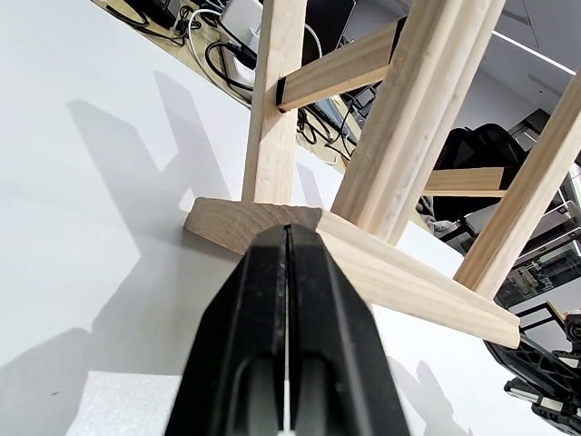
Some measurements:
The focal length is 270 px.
Could you check which is nearer to the camera, point column 370, row 193 or point column 493, row 311? -> Point column 370, row 193.
Along the viewing direction, how far away is point column 419, row 104? Measure in mm. -> Roughly 110mm.
is point column 383, row 50 behind point column 349, row 63 depth-wise -> No.
